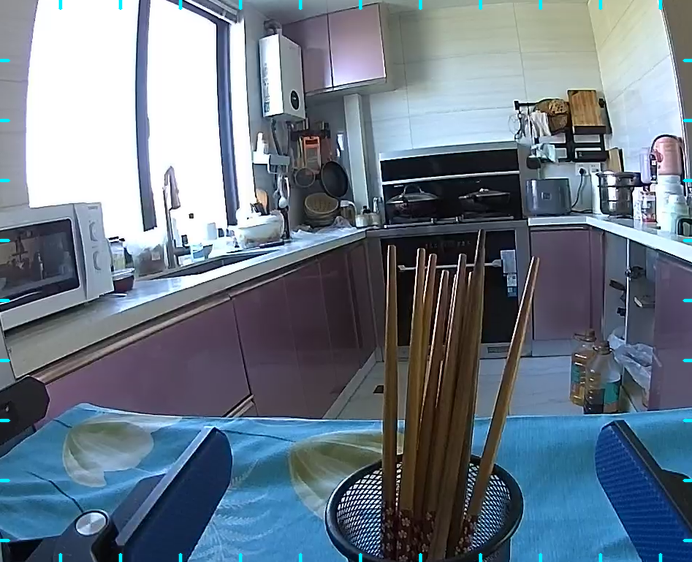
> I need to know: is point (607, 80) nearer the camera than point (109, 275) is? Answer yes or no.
No
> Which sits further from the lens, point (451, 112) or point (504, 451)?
Point (451, 112)
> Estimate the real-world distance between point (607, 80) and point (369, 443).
Approximately 9.6 feet
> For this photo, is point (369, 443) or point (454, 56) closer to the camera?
Point (369, 443)
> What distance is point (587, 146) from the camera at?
Approximately 8.3 feet
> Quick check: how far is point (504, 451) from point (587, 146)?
Approximately 9.2 feet
